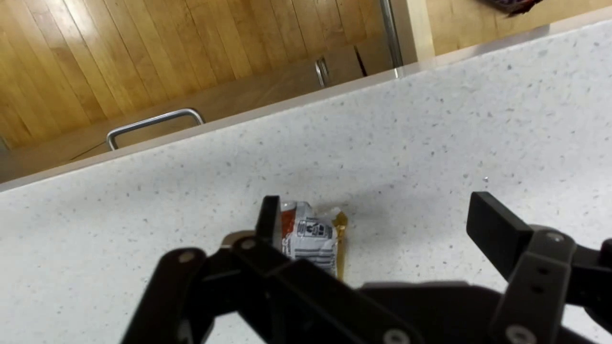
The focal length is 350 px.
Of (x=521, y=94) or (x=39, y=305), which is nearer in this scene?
(x=521, y=94)

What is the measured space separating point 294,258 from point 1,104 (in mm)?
1422

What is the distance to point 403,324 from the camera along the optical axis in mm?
72

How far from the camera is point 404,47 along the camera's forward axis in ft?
0.873

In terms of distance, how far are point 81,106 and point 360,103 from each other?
1234mm

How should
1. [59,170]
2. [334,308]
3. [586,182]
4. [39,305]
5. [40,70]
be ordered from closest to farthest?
1. [334,308]
2. [586,182]
3. [59,170]
4. [39,305]
5. [40,70]

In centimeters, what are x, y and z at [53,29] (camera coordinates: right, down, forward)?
(-77.4, -42.0, 105.7)

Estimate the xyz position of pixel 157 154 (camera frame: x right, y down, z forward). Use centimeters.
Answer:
(-9.8, -0.9, 22.5)

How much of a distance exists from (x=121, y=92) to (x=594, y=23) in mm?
1210

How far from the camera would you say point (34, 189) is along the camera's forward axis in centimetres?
24.5

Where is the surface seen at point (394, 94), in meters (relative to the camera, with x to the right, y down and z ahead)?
(0.048, -0.041, 0.196)

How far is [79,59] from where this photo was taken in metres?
1.085

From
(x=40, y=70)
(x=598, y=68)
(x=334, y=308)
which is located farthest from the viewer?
(x=40, y=70)

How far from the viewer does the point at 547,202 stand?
0.214m

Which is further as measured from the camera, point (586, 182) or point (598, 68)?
point (586, 182)

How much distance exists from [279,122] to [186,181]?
0.076m

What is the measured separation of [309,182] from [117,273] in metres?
0.170

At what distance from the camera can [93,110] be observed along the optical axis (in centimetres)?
114.7

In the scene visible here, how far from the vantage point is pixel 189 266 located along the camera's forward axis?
101mm

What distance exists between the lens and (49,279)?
0.277m

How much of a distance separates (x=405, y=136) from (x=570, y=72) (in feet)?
0.294

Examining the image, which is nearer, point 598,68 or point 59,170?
point 598,68

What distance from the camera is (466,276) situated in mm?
240
